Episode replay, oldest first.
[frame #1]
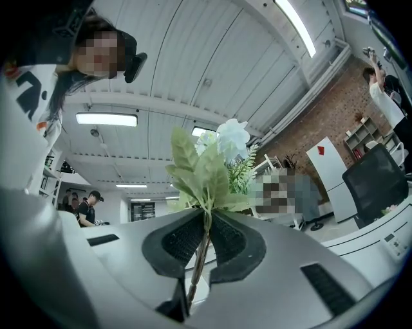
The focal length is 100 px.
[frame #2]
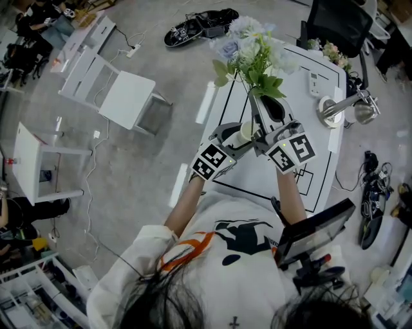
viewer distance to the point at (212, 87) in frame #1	1.45 meters.
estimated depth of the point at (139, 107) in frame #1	1.39 meters.
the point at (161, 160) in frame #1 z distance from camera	2.89 meters.
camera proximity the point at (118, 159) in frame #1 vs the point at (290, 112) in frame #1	The point at (290, 112) in frame #1.
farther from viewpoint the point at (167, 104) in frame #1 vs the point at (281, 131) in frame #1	The point at (281, 131) in frame #1.
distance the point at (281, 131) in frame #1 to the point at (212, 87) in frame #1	2.24 meters.
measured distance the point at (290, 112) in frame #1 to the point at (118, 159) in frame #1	4.80 meters.
